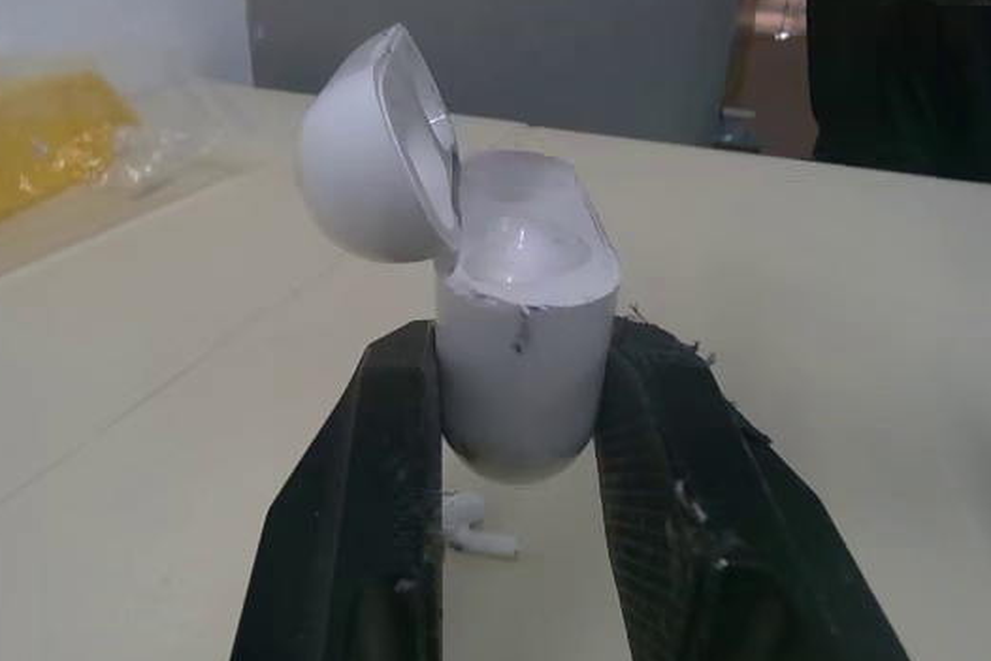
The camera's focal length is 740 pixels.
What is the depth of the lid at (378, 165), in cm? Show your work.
True span ≈ 2.2 cm
Edges: (340, 68), (417, 260)
Span in pixels = √((417 - 340)² + (260 - 68)²) = 207 px
Depth = focal length · true span / span in pixels = 740 · 2.2 / 207 = 7.9 cm
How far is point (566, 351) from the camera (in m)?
0.08
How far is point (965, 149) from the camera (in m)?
0.84
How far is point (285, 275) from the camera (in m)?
0.40
